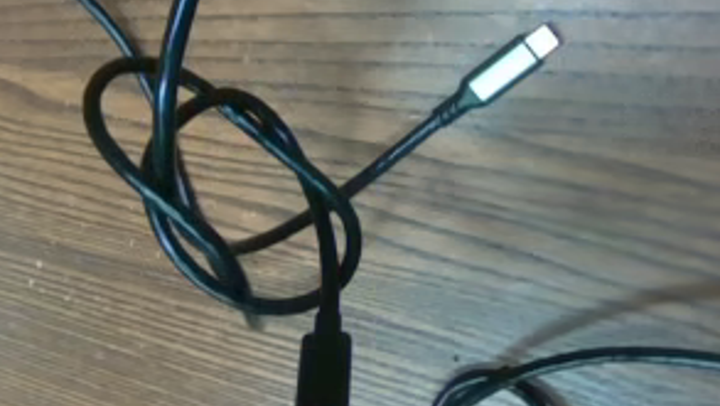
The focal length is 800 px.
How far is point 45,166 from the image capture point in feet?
1.067

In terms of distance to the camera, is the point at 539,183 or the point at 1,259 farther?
the point at 1,259

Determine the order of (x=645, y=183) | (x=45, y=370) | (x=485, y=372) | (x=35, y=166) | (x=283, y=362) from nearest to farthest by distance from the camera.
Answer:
1. (x=645, y=183)
2. (x=485, y=372)
3. (x=283, y=362)
4. (x=35, y=166)
5. (x=45, y=370)

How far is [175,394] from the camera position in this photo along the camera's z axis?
328 mm

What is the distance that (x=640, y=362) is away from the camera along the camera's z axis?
0.843 feet

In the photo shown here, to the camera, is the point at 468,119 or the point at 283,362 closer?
the point at 468,119

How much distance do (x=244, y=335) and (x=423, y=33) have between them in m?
0.133

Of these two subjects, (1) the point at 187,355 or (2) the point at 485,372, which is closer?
(2) the point at 485,372

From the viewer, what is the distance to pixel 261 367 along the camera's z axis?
1.016ft

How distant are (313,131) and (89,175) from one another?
0.102 m

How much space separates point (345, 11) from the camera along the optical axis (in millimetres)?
266

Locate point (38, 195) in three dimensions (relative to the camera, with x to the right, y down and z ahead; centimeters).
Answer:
(-13.7, -0.3, 33.0)

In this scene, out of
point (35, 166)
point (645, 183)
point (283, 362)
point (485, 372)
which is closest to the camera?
point (645, 183)

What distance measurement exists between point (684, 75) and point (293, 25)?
122 mm

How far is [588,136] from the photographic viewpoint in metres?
0.249

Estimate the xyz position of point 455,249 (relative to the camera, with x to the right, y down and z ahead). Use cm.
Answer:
(3.1, 1.6, 27.1)

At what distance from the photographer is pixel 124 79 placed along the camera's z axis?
0.991ft

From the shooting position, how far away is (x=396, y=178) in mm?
273

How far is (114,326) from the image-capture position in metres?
0.331

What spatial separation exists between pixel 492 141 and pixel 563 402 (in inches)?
3.57

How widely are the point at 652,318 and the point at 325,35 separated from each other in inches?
5.43

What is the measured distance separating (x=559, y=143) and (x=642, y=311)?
0.058 meters

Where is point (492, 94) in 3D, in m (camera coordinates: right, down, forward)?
(0.039, -0.032, 0.250)
